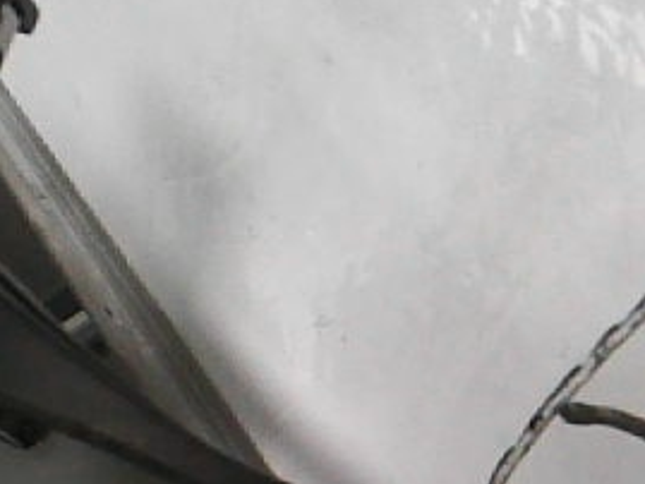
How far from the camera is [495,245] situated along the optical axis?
0.23 meters

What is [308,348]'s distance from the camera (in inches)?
10.25

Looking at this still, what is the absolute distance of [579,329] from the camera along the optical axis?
8.37 inches

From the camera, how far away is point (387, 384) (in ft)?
0.80

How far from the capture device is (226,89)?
288mm

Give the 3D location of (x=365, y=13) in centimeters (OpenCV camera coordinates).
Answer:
(0.9, -4.8, 25.4)

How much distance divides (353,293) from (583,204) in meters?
0.06

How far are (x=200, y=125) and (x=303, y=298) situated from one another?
0.06m

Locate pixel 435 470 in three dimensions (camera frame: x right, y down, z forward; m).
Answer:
(0.022, 0.046, 0.234)

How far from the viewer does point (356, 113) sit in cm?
25.4

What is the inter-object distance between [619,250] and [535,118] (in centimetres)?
3.0

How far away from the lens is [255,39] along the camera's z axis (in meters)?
0.28

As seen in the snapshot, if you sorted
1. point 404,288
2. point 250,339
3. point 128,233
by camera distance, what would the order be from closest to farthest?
point 404,288 < point 250,339 < point 128,233

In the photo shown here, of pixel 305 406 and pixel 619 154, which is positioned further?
pixel 305 406

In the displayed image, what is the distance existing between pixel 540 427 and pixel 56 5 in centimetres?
20.5

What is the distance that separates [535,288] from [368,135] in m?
0.05

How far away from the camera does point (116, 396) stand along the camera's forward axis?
0.17 metres

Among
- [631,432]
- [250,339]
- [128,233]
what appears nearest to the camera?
[631,432]

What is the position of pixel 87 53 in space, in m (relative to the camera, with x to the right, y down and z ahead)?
(-0.067, -0.054, 0.335)

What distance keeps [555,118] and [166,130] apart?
12.0cm

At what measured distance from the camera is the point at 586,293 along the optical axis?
0.21 meters

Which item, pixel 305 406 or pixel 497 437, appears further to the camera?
pixel 305 406

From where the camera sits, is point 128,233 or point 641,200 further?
point 128,233
